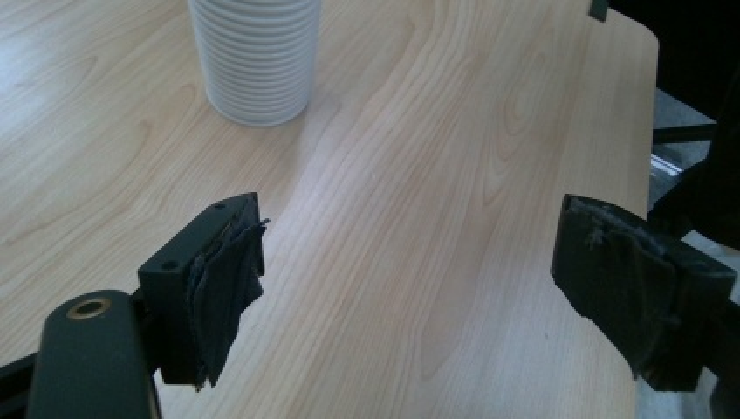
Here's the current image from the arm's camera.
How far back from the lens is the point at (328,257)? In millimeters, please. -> About 228 millimeters from the camera.
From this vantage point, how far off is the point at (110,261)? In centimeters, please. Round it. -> 20 centimeters from the camera.
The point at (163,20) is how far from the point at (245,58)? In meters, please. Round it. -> Approximately 0.13 meters.
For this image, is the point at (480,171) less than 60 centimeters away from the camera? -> yes
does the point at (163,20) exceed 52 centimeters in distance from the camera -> no
